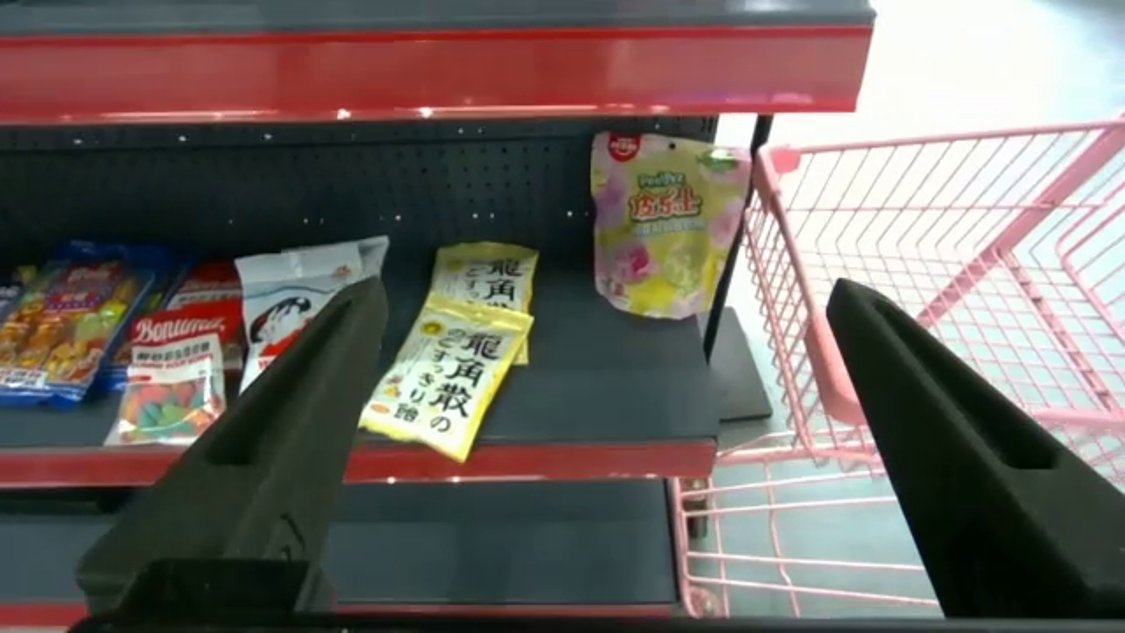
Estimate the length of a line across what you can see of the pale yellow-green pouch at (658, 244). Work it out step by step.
Actual size ≈ 20.2 cm
Edges: (648, 317), (674, 137)
Size in the image = √((674 − 648)² + (317 − 137)²) = 182 px
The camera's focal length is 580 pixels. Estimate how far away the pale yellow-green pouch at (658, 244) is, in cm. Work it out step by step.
Depth = focal length × actual size / size in the image = 580 × 20.2 / 182 = 64.4 cm
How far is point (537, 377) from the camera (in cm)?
64.4
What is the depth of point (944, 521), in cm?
9.0
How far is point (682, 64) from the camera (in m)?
0.281
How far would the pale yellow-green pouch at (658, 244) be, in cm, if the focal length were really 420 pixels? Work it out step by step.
Depth = focal length × actual size / size in the image = 420 × 20.2 / 182 = 46.6 cm
